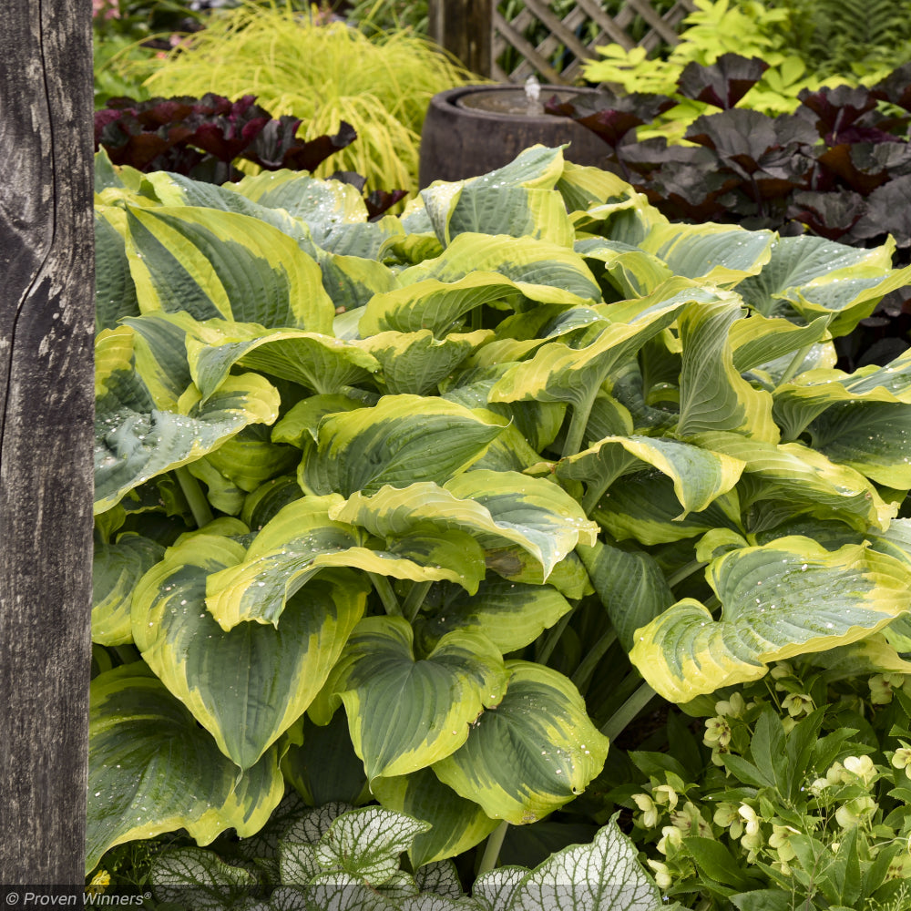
(1) Determine whether the hosta leaf stem @ 578,423 or the burgundy leaf @ 610,112 is closer to the camera. Reply in plain English.
Solution: The hosta leaf stem is in front.
(2) Determine whether point 659,164 or the variegated hosta leaf @ 324,549 is closer to the camera. Reply in plain English.
Solution: The variegated hosta leaf @ 324,549 is in front.
(3) Determine whether point 261,247 or point 243,752 is closer to the camera. Reply in plain English.
Solution: Point 243,752 is in front.
(4) Can you measure the variegated hosta leaf @ 324,549 to the hosta leaf stem @ 578,423, in feet? Reply in plain English.
Solution: That's roughly 1.2 ft.
